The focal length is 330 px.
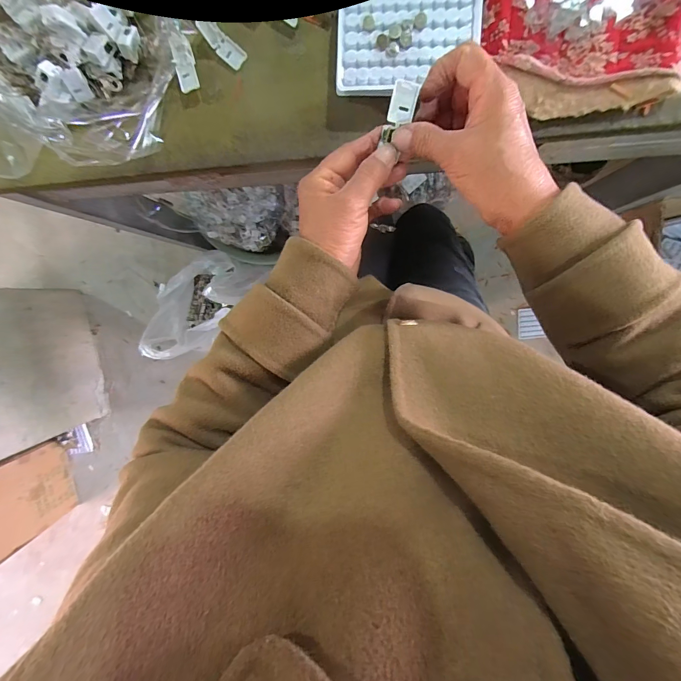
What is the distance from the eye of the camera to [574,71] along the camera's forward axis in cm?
30.5

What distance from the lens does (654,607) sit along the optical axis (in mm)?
88

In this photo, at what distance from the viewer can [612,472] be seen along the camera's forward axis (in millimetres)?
152

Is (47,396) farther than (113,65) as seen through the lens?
Yes

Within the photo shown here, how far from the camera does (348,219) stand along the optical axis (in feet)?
0.826

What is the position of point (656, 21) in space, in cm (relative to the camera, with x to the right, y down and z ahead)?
(27.9, -28.1, 29.1)

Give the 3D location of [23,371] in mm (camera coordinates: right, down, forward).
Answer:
(-844, 83, 879)

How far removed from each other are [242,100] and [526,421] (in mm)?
399

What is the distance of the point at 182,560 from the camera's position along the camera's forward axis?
14.3 cm

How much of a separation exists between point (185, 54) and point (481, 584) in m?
0.489

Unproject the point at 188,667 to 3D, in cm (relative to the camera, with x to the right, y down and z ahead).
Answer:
(-5.5, 11.8, 11.9)

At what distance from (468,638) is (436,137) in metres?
0.285

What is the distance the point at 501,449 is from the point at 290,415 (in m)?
0.120

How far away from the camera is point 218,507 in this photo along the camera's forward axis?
16.0 cm

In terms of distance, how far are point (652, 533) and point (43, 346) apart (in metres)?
1.254

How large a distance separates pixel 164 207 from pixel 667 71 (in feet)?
2.783

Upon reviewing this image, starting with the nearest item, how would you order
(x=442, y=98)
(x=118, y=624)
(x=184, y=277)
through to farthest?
(x=118, y=624), (x=442, y=98), (x=184, y=277)

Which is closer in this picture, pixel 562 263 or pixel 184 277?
pixel 562 263

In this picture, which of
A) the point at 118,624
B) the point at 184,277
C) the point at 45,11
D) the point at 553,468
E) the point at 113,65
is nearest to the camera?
the point at 118,624

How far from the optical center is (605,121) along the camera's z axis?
31.6 cm

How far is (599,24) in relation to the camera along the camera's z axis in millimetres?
298

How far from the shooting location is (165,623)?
12.8cm

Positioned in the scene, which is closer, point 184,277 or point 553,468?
point 553,468
